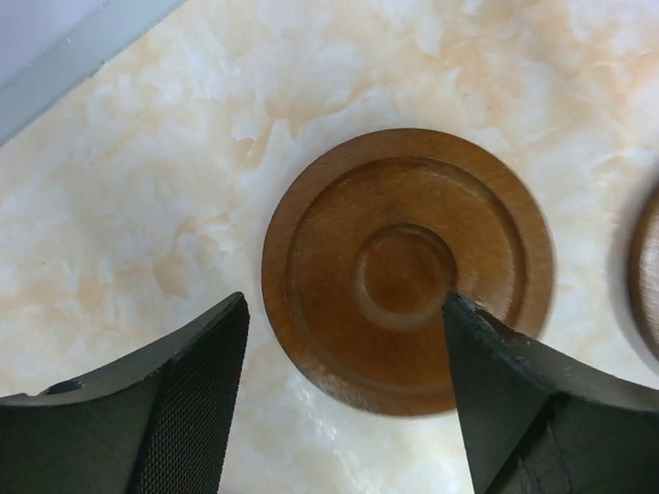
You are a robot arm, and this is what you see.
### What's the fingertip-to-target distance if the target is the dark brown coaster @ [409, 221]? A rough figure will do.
I estimate 4 centimetres.

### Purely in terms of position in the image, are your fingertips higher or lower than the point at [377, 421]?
The fingertips are higher in the image.

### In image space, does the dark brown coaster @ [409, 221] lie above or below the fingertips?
In the frame, the dark brown coaster @ [409, 221] is above the fingertips.

